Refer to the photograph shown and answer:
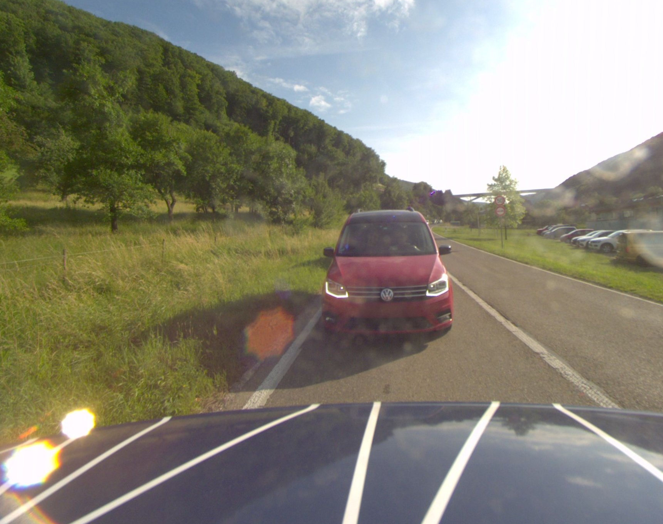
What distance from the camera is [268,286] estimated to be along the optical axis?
28.3ft

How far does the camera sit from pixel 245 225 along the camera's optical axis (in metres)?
27.5

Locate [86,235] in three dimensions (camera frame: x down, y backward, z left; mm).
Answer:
(-1501, -20093, 12524)

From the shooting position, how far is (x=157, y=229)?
2219cm

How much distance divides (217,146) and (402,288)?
24261mm

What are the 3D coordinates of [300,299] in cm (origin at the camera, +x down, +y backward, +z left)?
(77, -770, 59)

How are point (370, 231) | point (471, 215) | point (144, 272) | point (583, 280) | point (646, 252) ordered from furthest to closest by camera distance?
point (471, 215), point (646, 252), point (144, 272), point (583, 280), point (370, 231)

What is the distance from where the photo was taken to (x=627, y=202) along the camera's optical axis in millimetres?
52516

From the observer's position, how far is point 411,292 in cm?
418

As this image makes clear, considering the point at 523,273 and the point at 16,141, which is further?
the point at 16,141

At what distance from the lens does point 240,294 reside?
344 inches

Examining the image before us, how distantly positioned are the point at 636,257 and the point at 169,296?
72.8 feet

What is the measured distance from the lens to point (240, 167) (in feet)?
88.7

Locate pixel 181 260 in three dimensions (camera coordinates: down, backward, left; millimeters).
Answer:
(-103, -12753, 4946)

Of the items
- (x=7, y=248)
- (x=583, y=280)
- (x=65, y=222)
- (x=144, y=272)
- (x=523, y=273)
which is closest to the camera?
(x=583, y=280)

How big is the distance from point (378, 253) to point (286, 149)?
20.4m

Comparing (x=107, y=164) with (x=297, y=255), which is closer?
(x=297, y=255)

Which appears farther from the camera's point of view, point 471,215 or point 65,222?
point 471,215

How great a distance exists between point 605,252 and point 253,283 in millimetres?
27498

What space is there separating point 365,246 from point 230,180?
2346cm

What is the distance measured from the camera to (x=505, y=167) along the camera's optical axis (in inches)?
1350

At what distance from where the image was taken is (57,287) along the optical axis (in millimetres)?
8632

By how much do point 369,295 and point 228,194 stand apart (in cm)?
2628
